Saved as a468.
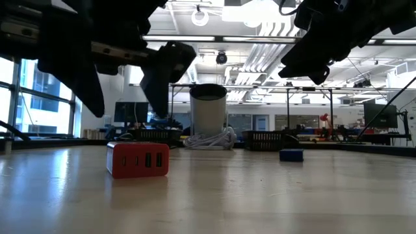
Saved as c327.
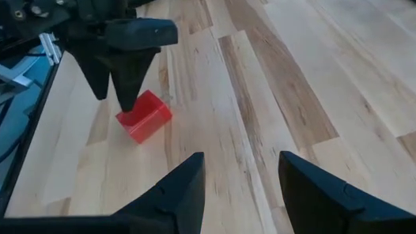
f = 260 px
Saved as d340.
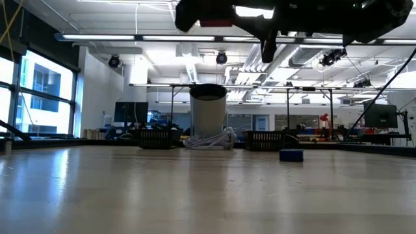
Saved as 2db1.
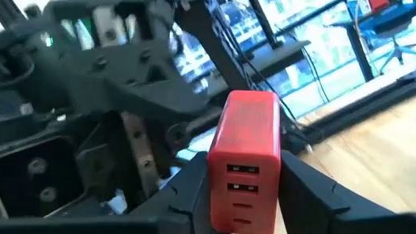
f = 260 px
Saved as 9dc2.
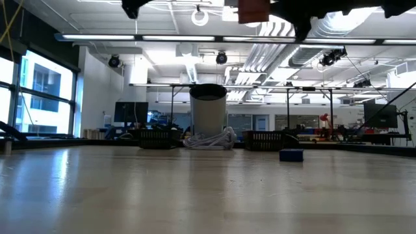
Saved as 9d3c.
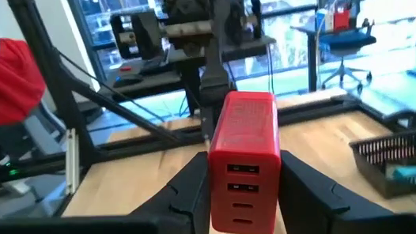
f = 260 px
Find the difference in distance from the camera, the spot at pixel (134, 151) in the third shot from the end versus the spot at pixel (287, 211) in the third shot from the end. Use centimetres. 6.8
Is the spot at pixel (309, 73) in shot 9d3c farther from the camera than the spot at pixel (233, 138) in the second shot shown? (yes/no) yes
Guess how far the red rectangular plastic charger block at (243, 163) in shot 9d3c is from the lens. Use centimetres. 8.9
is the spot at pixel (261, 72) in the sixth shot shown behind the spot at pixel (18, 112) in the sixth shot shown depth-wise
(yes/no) yes
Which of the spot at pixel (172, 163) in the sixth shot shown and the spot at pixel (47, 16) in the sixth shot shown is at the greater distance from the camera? spot at pixel (47, 16) in the sixth shot shown
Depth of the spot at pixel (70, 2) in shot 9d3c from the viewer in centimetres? 304.5
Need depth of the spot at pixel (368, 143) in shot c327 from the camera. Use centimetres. 23.3
